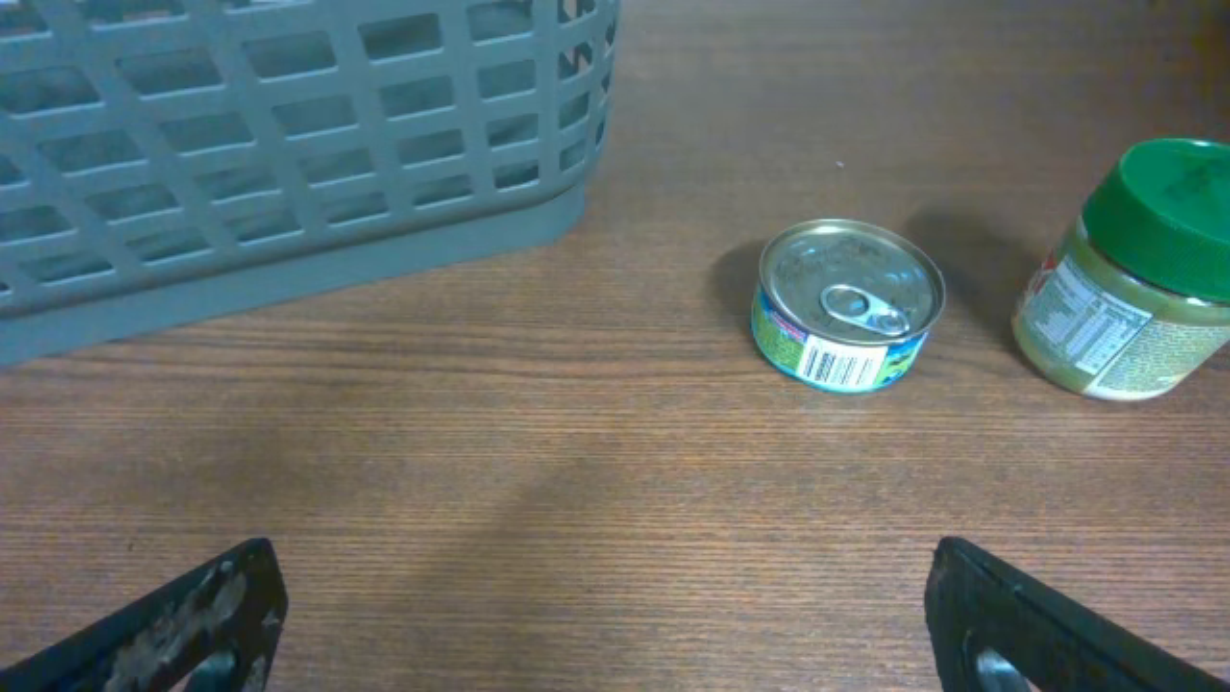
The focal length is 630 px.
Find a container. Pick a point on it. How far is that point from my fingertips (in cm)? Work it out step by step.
Where the fingertips would meet: pixel (608, 573), depth ≈ 9.5 cm
Container: pixel (1121, 320), depth ≈ 23.0 cm
Ahead = object depth - fingertip depth = 23.0 - 9.5 = 13.5 cm
Right of the fingertips ≈ 19.1 cm
Down from the fingertips ≈ -4.4 cm
Straight-line distance = √(ahead² + right² + down²) = √(13.5² + 19.1² + (-4.4)²) = 23.8 cm
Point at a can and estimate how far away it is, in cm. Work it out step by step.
Position in the image: (848, 306)
Edges: (759, 263), (921, 344)
Apparent size = √((921 - 759)² + (344 - 263)²) = 181 px
Physical size ≈ 7.2 cm
Depth = focal length × physical size / apparent size = 630 × 7.2 / 181 = 25.1 cm
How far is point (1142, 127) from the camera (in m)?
0.40
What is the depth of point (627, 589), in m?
0.21
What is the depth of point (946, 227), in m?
0.34
